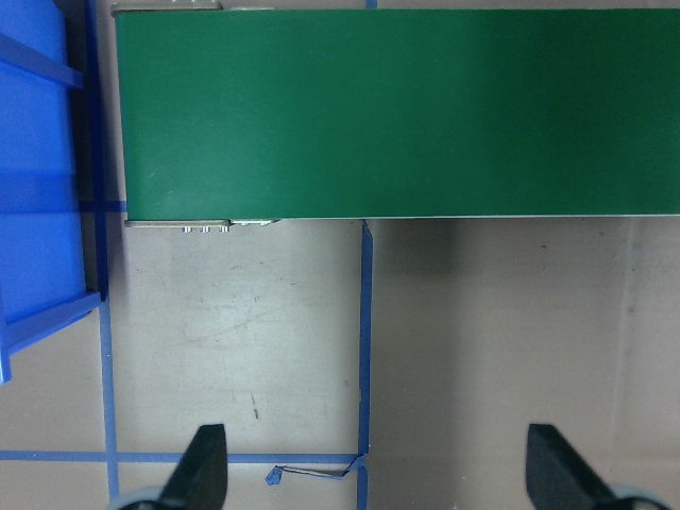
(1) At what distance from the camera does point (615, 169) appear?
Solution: 37.2 cm
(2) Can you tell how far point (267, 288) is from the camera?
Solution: 45.3 cm
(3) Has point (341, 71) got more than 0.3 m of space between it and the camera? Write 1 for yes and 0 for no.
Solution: 1
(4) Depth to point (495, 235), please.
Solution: 44.7 cm
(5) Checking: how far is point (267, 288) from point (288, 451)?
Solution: 16.0 cm
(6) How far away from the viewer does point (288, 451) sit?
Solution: 47.3 cm
